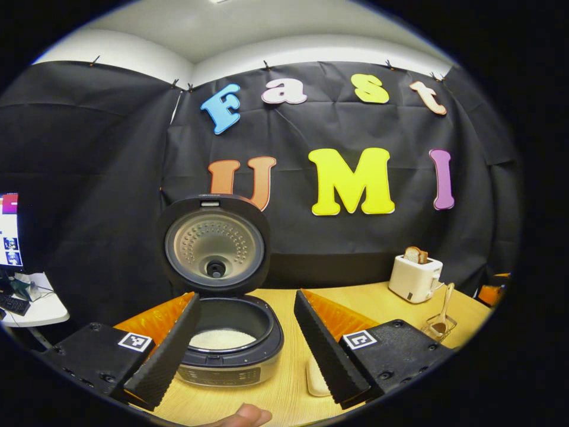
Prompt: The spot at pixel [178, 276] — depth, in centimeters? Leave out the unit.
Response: 30.6

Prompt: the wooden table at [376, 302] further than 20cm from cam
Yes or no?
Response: yes

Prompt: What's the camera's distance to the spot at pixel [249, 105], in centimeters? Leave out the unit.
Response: 77.1

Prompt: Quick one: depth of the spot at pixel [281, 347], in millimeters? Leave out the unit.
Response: 204

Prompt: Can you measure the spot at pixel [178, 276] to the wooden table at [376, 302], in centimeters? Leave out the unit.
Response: 61.8

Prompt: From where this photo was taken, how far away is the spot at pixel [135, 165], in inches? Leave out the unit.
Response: 25.3

